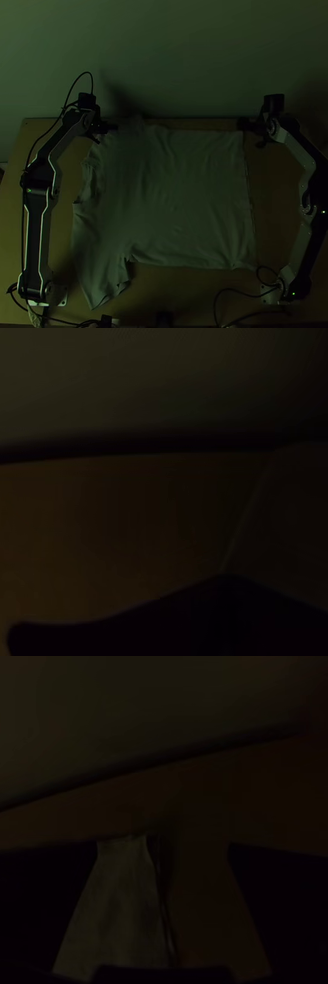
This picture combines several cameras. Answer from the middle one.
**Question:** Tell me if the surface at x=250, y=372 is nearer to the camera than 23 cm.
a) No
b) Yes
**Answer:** b)

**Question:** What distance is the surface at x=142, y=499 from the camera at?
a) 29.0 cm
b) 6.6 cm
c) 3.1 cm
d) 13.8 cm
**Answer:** d)

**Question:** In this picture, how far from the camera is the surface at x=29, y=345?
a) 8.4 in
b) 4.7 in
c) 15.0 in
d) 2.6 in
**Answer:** b)

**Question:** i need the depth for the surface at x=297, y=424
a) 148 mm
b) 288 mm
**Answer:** a)

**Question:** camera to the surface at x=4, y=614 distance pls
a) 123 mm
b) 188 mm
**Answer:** a)

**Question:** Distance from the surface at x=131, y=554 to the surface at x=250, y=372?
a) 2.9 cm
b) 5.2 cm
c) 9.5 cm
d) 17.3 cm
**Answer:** c)

